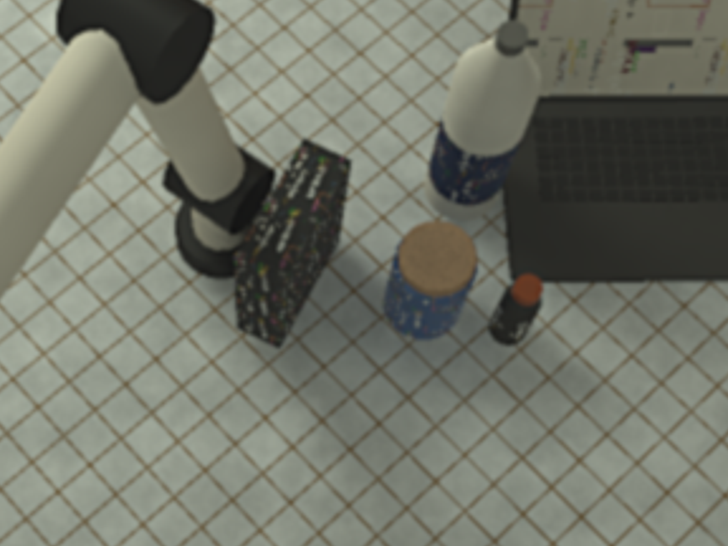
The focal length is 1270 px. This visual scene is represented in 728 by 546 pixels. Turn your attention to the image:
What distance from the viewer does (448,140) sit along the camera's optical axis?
1377 mm

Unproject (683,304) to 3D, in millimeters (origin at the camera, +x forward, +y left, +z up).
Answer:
(1489, -363, -38)

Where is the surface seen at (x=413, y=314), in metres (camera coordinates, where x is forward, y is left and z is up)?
(1.379, -0.052, -0.045)

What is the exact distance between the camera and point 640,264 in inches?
58.73

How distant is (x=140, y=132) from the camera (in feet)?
4.990

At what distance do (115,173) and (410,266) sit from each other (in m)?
0.396

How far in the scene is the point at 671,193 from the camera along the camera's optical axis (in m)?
1.530

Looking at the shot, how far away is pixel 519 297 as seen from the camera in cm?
134.8

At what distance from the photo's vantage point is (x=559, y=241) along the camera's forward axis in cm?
149.5

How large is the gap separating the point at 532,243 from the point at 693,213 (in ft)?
0.637

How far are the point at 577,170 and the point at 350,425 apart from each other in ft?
1.350

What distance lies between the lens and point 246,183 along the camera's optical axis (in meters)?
1.301

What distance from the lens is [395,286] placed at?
136.3cm

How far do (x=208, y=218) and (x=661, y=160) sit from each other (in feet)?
1.824

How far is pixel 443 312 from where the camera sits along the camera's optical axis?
1.366 meters

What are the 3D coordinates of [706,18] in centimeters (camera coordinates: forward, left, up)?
(151.8, -38.7, 28.6)
